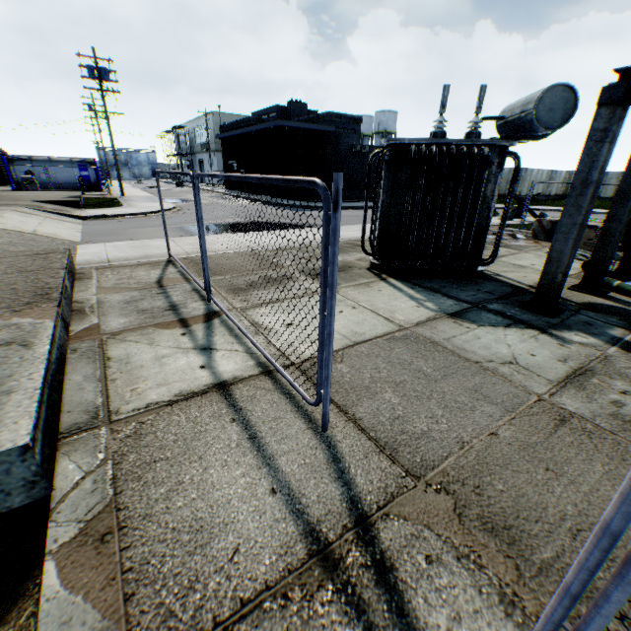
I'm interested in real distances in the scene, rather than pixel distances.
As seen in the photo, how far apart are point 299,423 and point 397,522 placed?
1.19m

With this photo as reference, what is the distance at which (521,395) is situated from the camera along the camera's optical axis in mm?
3549

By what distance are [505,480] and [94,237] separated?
14198 millimetres

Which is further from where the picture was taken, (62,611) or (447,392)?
(447,392)

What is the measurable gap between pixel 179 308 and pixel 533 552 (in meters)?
5.41

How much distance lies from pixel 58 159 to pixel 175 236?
91.3 feet

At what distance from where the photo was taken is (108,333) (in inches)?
181

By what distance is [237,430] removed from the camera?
296cm

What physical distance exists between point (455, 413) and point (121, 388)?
3.59 meters

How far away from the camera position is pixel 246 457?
267 centimetres

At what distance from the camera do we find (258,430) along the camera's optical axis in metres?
2.96

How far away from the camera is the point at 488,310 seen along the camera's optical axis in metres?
5.84

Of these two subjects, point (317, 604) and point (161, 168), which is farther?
point (161, 168)

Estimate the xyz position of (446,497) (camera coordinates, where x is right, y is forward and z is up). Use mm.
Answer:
(992, 2396, -1382)

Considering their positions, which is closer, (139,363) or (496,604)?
(496,604)

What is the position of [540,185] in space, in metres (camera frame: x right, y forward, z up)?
(27.00, 37.81, 15.54)

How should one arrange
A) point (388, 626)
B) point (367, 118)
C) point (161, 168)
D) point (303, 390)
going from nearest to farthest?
point (388, 626), point (303, 390), point (367, 118), point (161, 168)

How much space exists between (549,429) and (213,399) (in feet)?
11.1

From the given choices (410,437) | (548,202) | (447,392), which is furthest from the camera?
(548,202)

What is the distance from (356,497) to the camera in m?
2.38

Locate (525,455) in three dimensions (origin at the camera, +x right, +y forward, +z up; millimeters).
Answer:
(1851, 2787, -1232)

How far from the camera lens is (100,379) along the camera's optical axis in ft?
11.8

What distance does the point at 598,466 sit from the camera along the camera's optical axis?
2.69 meters
